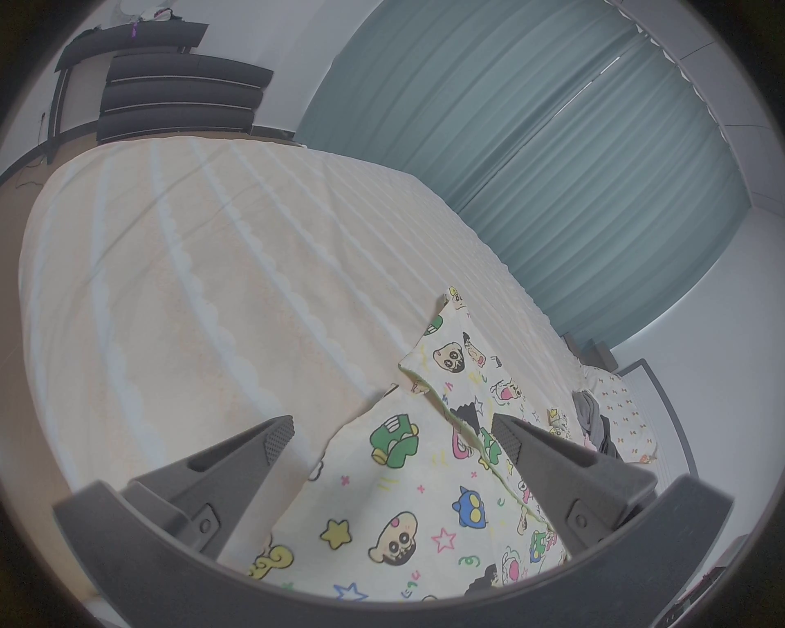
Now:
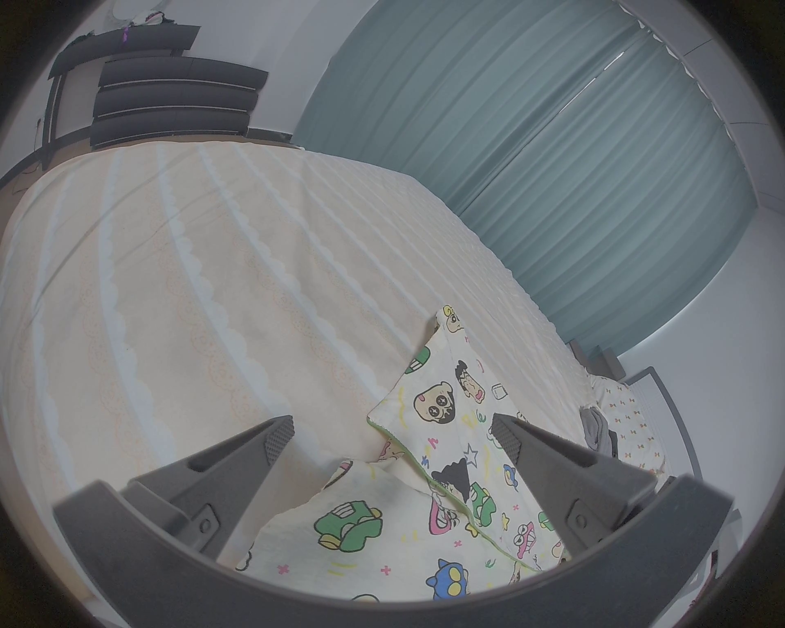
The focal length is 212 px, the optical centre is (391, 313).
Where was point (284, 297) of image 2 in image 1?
[330, 272]
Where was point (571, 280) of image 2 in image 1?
[565, 275]
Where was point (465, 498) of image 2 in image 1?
[477, 433]
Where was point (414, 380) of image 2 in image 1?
[431, 340]
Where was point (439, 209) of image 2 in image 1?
[440, 207]
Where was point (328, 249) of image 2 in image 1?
[356, 238]
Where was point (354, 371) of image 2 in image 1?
[387, 330]
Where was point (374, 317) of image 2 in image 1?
[397, 293]
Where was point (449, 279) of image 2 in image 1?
[452, 269]
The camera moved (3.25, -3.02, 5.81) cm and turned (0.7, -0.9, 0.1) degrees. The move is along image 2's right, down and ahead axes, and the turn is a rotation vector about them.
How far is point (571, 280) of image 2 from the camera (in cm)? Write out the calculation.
In image 1: (565, 275)
Lens distortion: too large to triangulate
Depth by eye ≈ 114.8 cm
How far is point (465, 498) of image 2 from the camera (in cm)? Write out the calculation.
In image 1: (477, 433)
Lens distortion: too large to triangulate
Depth by eye ≈ 14.5 cm
